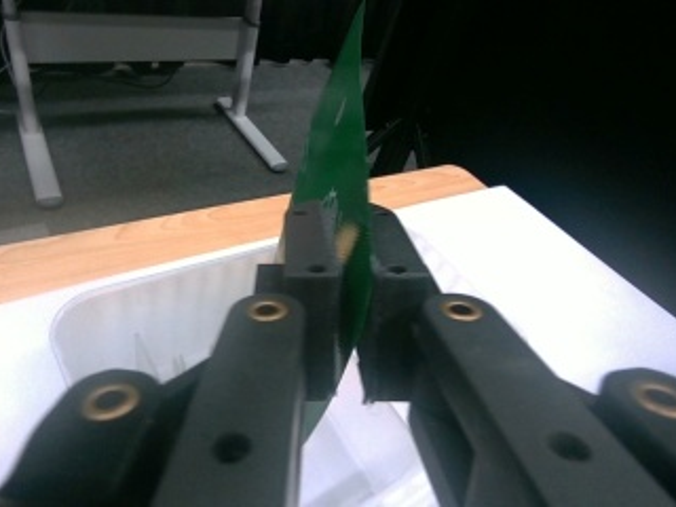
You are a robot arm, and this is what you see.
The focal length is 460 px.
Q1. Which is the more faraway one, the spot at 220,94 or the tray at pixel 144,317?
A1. spot at 220,94

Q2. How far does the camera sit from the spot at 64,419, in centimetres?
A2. 5.4

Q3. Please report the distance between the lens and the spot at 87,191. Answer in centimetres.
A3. 135.2

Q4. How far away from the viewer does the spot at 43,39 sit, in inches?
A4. 50.9

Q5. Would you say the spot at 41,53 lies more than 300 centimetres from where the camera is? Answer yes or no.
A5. no

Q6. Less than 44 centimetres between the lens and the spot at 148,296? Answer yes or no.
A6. yes

